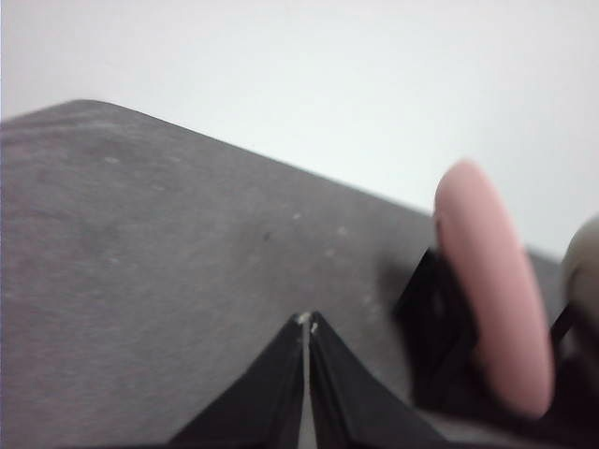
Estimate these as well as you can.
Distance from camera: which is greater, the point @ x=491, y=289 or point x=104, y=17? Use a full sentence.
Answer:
Seen from the camera, of the point @ x=491, y=289 and point x=104, y=17 the further one is point x=104, y=17.
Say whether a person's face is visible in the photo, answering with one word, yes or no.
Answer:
No
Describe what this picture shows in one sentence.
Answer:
A blurry close view shows a dark grey surface against a pale background, with a rounded pink object and part of a pale one in something black on the right, and a dark pointed shape at the bottom edge.
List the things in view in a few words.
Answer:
Grey surface, pink object, pale object, black holder, dark pointed shape
